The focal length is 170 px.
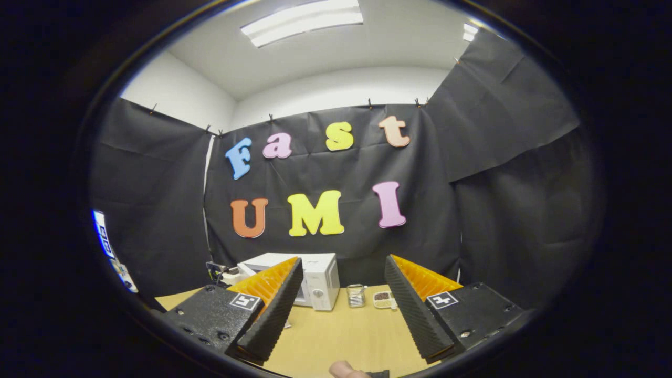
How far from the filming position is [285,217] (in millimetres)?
1022

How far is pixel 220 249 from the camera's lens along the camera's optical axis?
101.3 centimetres

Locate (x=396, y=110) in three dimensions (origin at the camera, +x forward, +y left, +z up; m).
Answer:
(1.100, -0.467, 0.719)

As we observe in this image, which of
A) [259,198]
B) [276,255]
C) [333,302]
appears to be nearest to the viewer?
[333,302]

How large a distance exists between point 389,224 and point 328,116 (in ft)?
3.113

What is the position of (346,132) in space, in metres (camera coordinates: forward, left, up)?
(1.097, -0.074, 0.471)

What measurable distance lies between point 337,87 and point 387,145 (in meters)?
1.211

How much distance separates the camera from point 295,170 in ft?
3.559

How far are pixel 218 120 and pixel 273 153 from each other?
1453mm

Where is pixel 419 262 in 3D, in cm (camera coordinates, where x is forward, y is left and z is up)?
(86.4, -51.4, -48.5)

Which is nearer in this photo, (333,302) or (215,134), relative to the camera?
(333,302)

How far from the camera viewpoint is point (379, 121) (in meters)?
1.091

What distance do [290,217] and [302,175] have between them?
319 mm

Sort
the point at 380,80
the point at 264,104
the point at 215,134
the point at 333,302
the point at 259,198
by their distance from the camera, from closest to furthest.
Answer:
1. the point at 333,302
2. the point at 259,198
3. the point at 215,134
4. the point at 380,80
5. the point at 264,104

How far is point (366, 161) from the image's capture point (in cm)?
103.6

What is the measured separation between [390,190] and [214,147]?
4.897 ft

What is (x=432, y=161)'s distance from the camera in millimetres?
972

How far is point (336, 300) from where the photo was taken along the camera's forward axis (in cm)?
65.0

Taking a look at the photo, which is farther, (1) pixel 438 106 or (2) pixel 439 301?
(1) pixel 438 106

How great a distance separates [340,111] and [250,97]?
1670 millimetres

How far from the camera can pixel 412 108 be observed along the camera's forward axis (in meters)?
1.092

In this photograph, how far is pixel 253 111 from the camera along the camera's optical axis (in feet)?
5.639
